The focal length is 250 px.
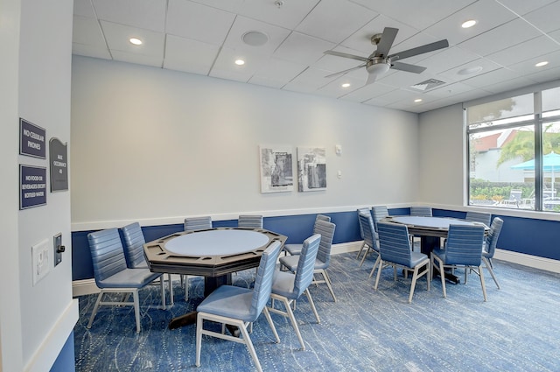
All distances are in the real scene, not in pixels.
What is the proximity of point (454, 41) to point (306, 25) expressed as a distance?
1.84 meters

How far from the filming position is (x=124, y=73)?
349 centimetres

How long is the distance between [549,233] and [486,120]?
2.30m

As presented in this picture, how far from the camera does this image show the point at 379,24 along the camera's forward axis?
269 centimetres

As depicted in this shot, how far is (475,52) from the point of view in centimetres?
324

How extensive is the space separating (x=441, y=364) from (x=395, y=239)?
1346mm

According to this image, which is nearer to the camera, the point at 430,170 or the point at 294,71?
the point at 294,71

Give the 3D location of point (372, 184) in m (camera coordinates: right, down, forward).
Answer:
(2.06, -0.04, 5.59)

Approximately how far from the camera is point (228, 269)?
2.05 meters

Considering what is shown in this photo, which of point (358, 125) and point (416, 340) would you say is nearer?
point (416, 340)

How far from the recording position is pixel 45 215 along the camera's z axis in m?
0.90

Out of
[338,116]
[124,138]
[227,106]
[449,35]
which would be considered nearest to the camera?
[449,35]

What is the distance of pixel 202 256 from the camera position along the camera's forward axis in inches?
86.4

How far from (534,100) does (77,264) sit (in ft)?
25.1

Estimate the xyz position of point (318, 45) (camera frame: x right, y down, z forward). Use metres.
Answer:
(0.47, -1.74, 3.09)

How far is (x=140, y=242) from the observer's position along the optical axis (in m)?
3.11

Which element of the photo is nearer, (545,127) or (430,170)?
(545,127)

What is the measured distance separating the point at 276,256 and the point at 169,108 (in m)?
2.94

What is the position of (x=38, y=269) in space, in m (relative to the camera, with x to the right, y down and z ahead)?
(-0.81, 0.28, 0.84)

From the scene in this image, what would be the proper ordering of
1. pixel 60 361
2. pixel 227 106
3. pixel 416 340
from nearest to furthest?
pixel 60 361
pixel 416 340
pixel 227 106

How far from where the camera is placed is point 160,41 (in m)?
2.97

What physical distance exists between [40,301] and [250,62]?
3437 mm

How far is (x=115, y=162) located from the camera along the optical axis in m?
3.46
